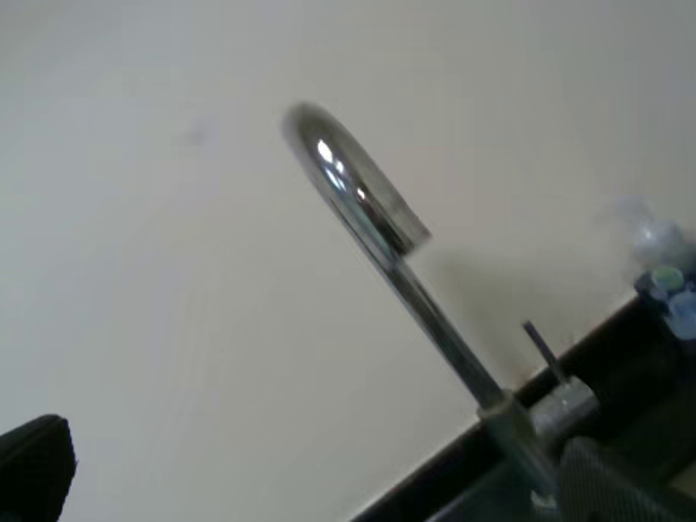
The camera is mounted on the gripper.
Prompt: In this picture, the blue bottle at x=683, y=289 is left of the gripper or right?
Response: right

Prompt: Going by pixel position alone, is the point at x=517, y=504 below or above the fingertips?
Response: below

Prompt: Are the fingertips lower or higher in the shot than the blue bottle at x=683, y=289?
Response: lower

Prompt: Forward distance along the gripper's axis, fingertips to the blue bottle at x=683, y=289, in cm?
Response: about 24.4 cm

